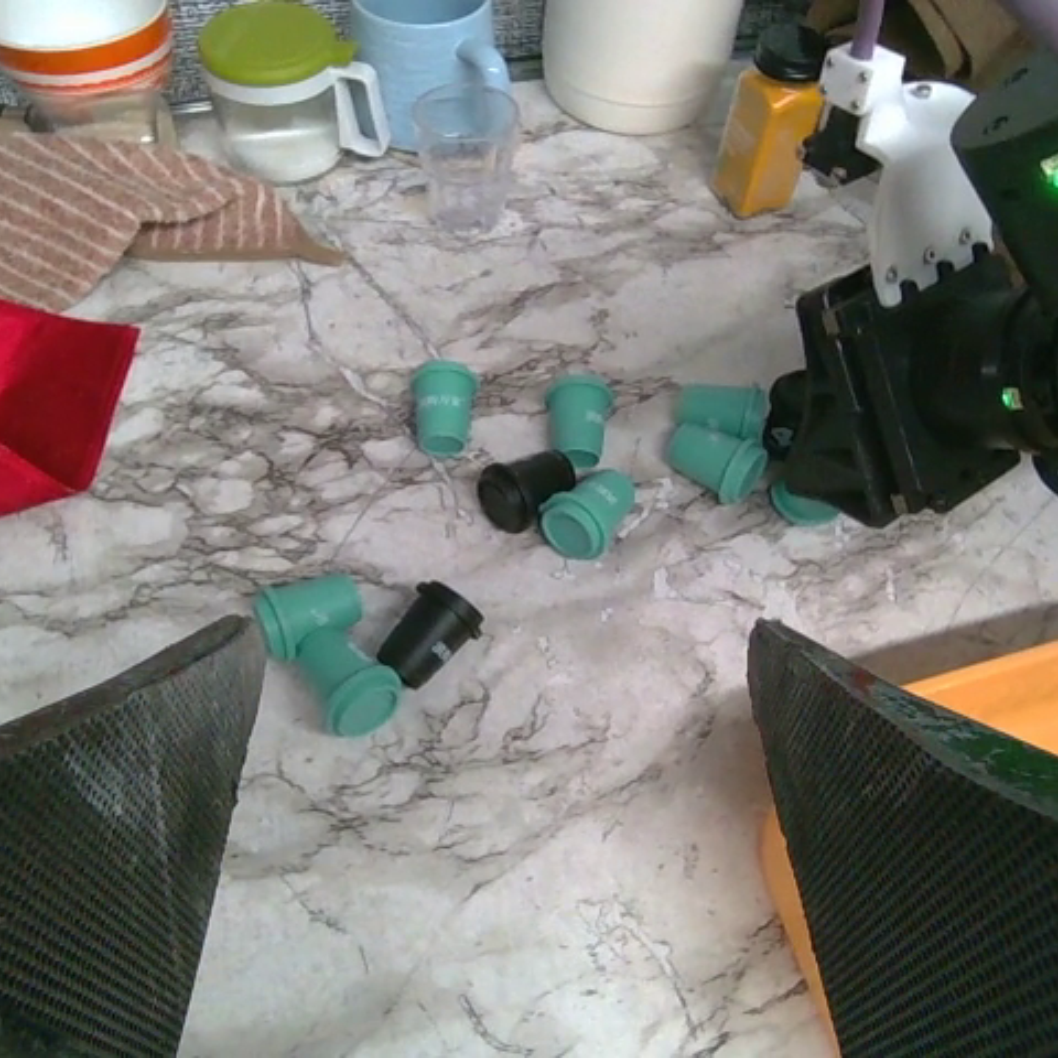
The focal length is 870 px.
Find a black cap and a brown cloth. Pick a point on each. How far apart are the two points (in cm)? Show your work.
Black cap: pixel (792, 49), depth ≈ 49.6 cm
Brown cloth: pixel (29, 219), depth ≈ 48.7 cm
Gap across the image ≈ 44.9 cm
Depth gap = 49.6 - 48.7 = 0.9 cm
Straight-line distance = sqrt(gap across the image^2 + depth gap^2) = sqrt(44.9^2 + 0.9^2) = 44.9 cm
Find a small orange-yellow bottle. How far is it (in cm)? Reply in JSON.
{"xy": [779, 100], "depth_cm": 50.4}
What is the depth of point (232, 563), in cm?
41.6
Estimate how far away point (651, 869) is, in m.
0.348
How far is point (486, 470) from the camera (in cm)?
41.9
